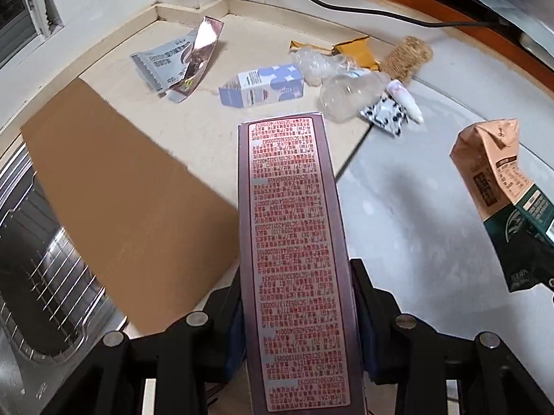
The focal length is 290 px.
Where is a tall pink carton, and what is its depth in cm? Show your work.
Pixel: (294, 252)
Opposite edges: (241, 295), (351, 283)
Apparent size = sqrt((351 - 241)^2 + (295 - 283)^2) = 111 px
Actual size ≈ 3.6 cm
Depth = focal length * actual size / apparent size = 290 * 3.6 / 111 = 9.4 cm
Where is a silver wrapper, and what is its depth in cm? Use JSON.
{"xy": [178, 62], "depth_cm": 38.6}
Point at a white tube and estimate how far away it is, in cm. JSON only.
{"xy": [408, 102], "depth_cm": 34.7}
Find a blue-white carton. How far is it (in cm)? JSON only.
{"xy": [262, 88], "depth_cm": 33.3}
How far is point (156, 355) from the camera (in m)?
0.064
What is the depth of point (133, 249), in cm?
25.0
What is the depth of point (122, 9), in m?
0.411
